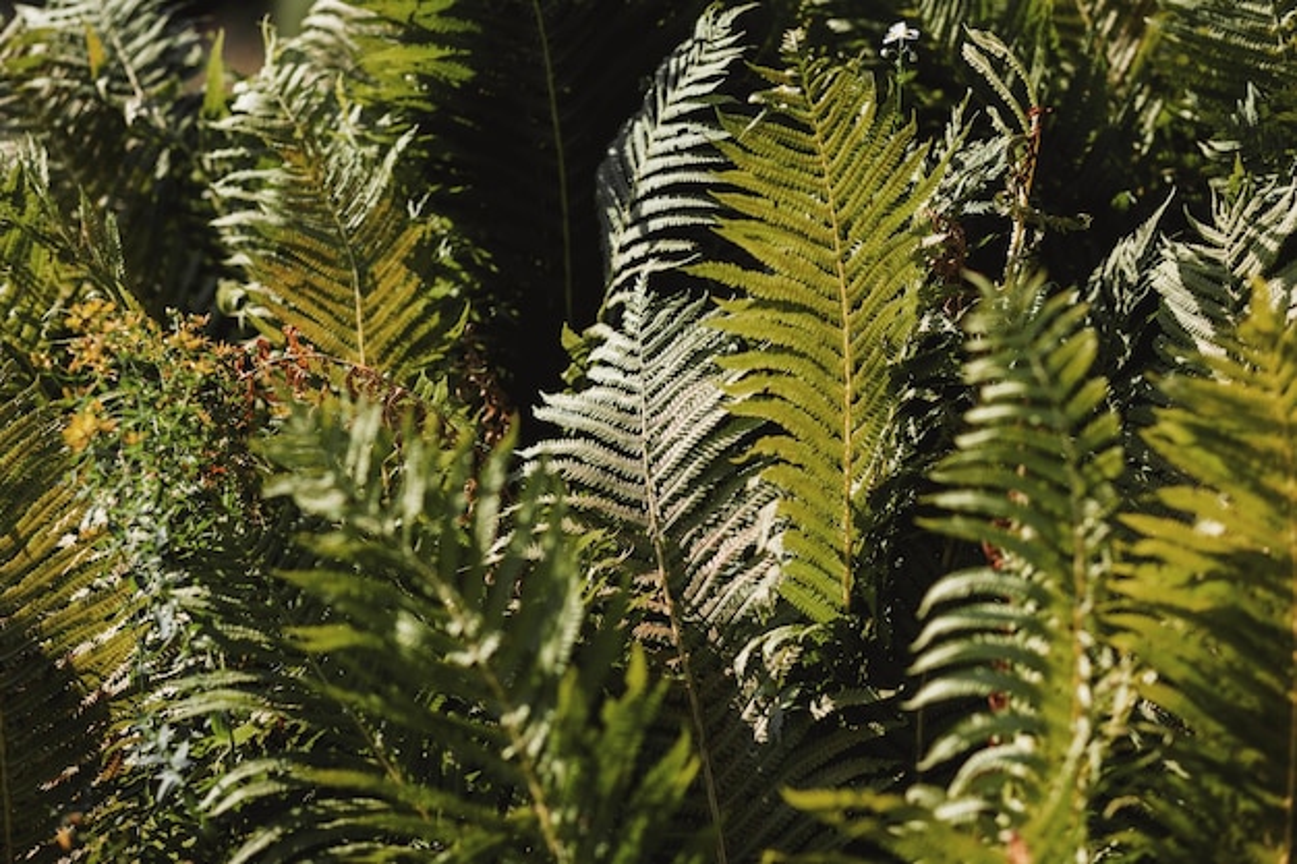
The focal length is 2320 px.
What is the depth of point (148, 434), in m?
2.071
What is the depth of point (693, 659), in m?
2.033
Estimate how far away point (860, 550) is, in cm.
202.7
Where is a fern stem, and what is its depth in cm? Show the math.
Location: (846, 357)
Edge pixels: (804, 71), (850, 610)
Size in pixels = √((850 - 804)² + (610 - 71)²) = 541 px
True size ≈ 48.0 cm
Distance from the camera = focal length × true size / size in pixels = 2320 × 48.0 / 541 = 205.8 cm
